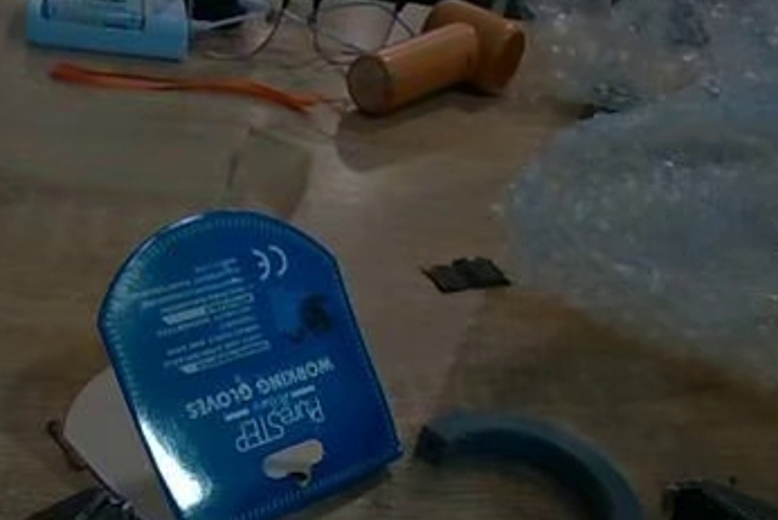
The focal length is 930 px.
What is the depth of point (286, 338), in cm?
24.4
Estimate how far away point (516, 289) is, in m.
0.349
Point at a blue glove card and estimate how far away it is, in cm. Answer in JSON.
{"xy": [246, 379], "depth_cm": 23.5}
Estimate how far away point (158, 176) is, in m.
0.376
